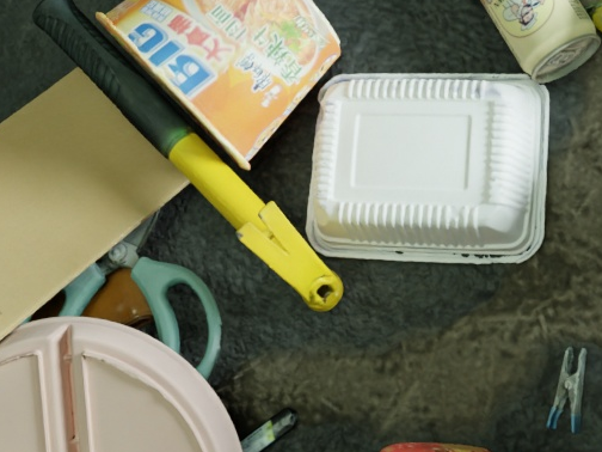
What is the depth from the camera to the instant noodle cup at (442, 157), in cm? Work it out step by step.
Edges: (311, 166), (547, 166)
True size across the view ≈ 16.5 cm
Size in pixels = 547 - 311 = 236 px
Focal length ≈ 1100 px
Depth = focal length * true size / size in pixels = 1100 * 16.5 / 236 = 76.9 cm
